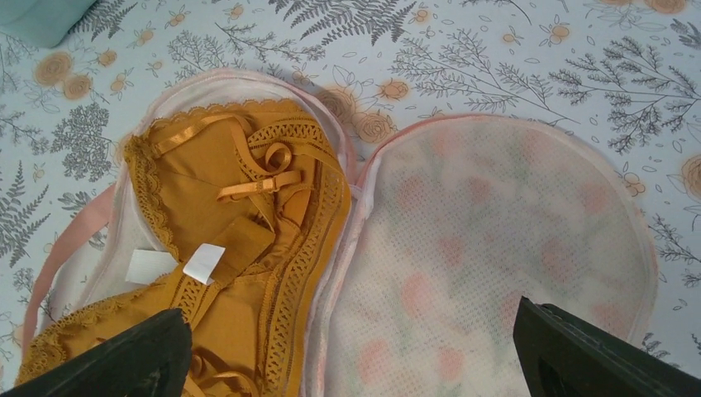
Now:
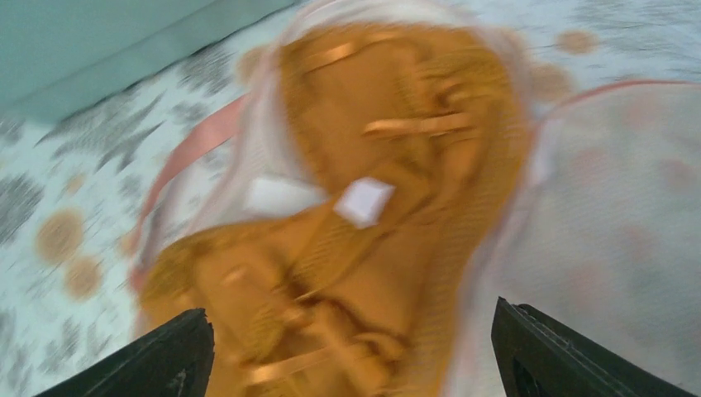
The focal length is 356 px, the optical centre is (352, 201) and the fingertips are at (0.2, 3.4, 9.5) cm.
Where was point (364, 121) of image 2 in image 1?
[211, 191]
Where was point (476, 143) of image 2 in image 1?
[307, 193]
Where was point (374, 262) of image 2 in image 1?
[223, 311]
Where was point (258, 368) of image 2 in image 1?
out of view
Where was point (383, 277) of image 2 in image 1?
[232, 323]
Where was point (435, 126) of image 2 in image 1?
[269, 186]
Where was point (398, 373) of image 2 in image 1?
out of view
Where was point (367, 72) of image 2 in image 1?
[212, 147]
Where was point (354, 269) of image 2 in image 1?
[206, 320]
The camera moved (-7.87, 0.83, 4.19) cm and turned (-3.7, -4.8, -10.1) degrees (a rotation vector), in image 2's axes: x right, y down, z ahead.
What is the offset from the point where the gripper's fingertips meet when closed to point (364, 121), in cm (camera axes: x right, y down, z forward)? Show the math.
Same point in image 1: (211, 191)
Lens distortion: small
Corrected for the turn = (211, 191) rotated by (3.7, 4.8, 10.1) degrees = (249, 147)
Disparity in x = 249 − 364 = -115 px
Pixels from centre = 249 − 352 = -103 px
Depth = (focal length × move right − pixels from centre × move ahead) / disparity = (356 × (-7.87) − (-103) × 4.19) / (-115) = (-2801.72 − (-431.57)) / (-115) = -2370.15 / (-115) = 20.6 cm
Right of the camera = (x − centre x) × depth / focal length = (364 − 352) × 20.6 / 356 = 0.7 cm
Down from the camera = (y − centre y) × depth / focal length = (121 − 201) × 20.6 / 356 = -4.6 cm
Offset = (right, down, depth) − fingertips = (0.7, -4.6, 20.6) − (0.2, 3.4, 9.5) = (0.5, -8.0, 11.1) cm
Between the fingers? no
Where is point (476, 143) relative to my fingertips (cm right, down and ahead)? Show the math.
Same point in image 1: (307, 193)
Lens distortion: small
Corrected for the turn = (307, 193) rotated by (3.7, 4.8, 10.1) degrees = (341, 165)
Disparity in x = 341 − 476 = -135 px
Pixels from centre = 341 − 352 = -11 px
Depth = (focal length × move right − pixels from centre × move ahead) / disparity = (356 × (-7.87) − (-11) × 4.19) / (-135) = (-2801.72 − (-46.09)) / (-135) = -2755.63 / (-135) = 20.4 cm
Right of the camera = (x − centre x) × depth / focal length = (476 − 352) × 20.4 / 356 = 7.1 cm
Down from the camera = (y − centre y) × depth / focal length = (143 − 201) × 20.4 / 356 = -3.3 cm
Offset = (right, down, depth) − fingertips = (7.1, -3.3, 20.4) − (0.2, 3.4, 9.5) = (6.9, -6.7, 10.9) cm
Between the fingers? no
